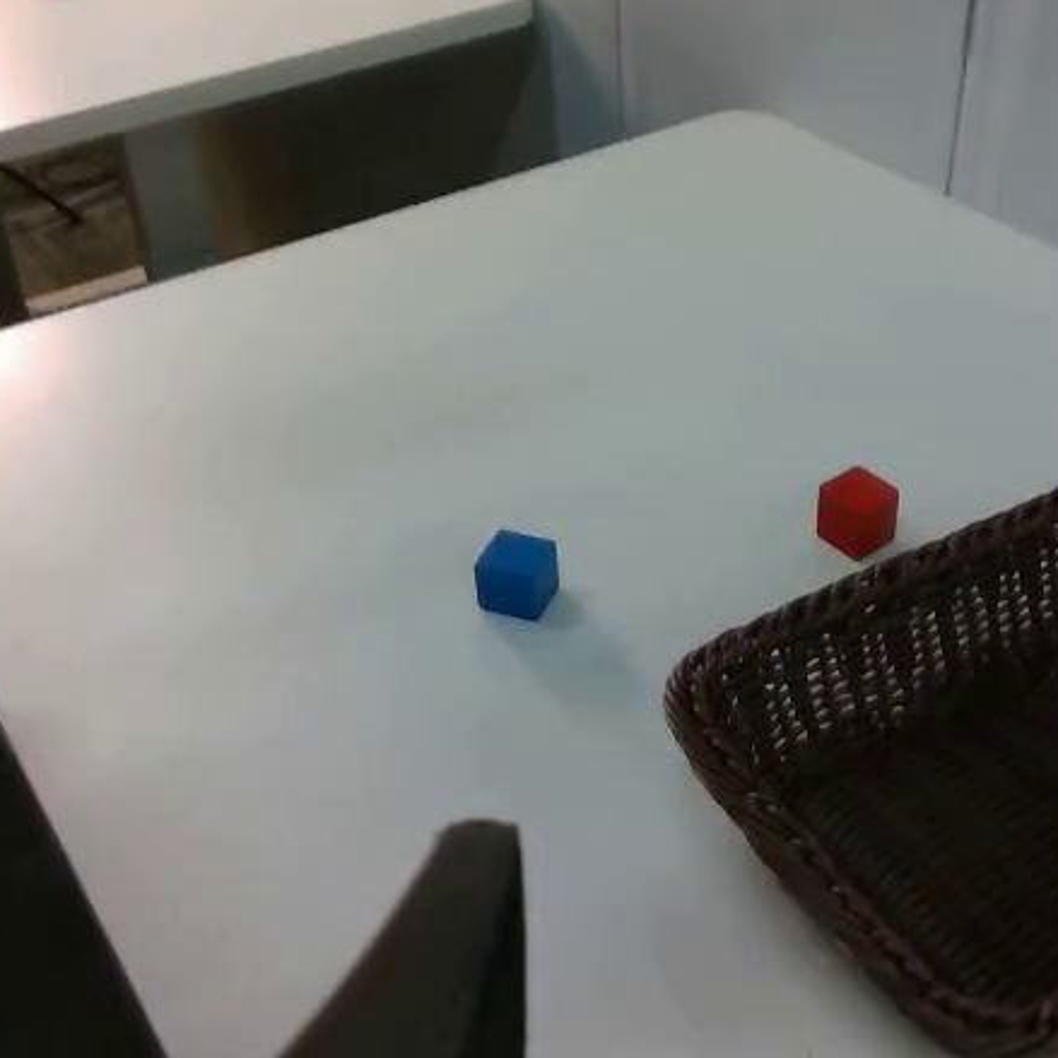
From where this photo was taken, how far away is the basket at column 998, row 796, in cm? 57.4 centimetres.
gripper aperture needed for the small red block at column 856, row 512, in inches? 1.5 inches.
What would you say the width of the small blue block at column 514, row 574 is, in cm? 4.1 centimetres.
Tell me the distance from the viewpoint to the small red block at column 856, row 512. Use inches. 27.3 inches.
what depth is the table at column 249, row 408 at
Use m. 0.832 metres.
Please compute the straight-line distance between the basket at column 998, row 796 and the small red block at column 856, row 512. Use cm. 16.7 centimetres.
